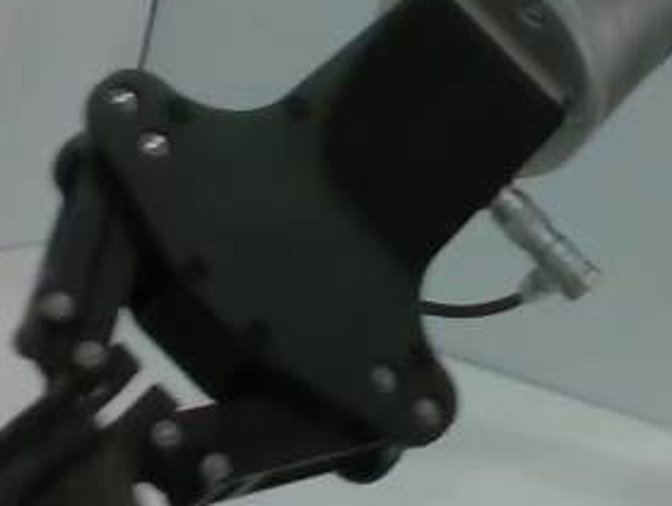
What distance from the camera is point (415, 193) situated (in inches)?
12.10

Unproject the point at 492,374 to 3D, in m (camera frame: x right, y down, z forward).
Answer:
(0.091, 0.071, 0.849)

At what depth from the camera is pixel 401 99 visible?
30.8 cm

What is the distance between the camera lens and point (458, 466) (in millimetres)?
656

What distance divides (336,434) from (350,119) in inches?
2.66

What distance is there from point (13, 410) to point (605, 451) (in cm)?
31.1

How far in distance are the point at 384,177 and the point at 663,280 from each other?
1.778ft

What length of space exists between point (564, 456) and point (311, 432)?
45.0cm

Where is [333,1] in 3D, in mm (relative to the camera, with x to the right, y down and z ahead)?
(-1, -151, 875)

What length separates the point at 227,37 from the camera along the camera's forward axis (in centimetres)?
90.0

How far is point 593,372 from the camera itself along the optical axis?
0.836 m

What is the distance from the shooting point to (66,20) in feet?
2.707

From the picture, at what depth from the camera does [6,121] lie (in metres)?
0.797

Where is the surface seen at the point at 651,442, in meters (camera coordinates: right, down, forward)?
(0.168, 0.101, 0.780)

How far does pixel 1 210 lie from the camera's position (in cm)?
82.1

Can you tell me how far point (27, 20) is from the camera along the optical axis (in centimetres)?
78.7
